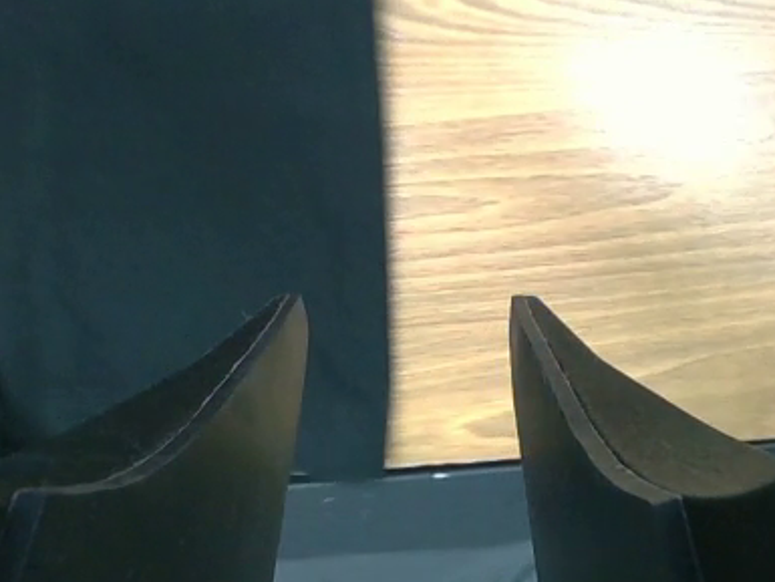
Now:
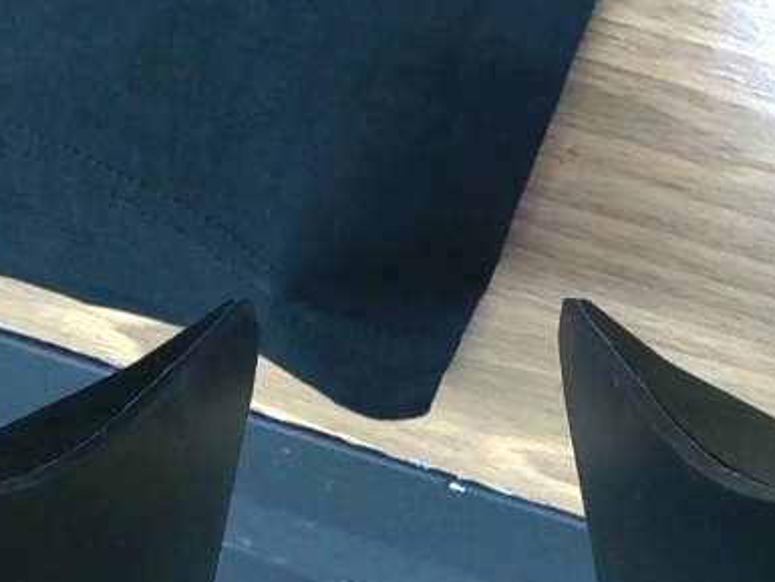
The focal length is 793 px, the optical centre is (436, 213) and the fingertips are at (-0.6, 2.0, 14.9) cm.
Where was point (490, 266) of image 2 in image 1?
[391, 309]
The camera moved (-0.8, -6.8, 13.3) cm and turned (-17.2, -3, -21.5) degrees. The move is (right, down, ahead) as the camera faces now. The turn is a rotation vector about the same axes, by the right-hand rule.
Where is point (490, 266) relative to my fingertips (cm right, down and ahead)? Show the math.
Same point in image 1: (391, 309)
Lens distortion: small
Without the rotation = (391, 309) rotated by (17.2, 3, 21.5) degrees = (444, 59)
Disparity in y = 59 - 266 = -207 px
Pixels from centre = 59 - 213 = -154 px
Depth = (focal length * move down - pixels from centre * move ahead) / disparity = (793 * (-6.8) - (-154) * 13.3) / (-207) = (-5392.4 - (-2048.2)) / (-207) = -3344.2 / (-207) = 16.2 cm
Right of the camera = (x - centre x) * depth / focal length = (490 - 436) * 16.2 / 793 = 1.1 cm
Down from the camera = (y - centre y) * depth / focal length = (266 - 213) * 16.2 / 793 = 1.1 cm
From the fingertips = (right, down, depth) - fingertips = (1.1, 1.1, 16.2) - (-0.6, 2.0, 14.9) = (1.7, -0.9, 1.3) cm
Between the fingers? maybe
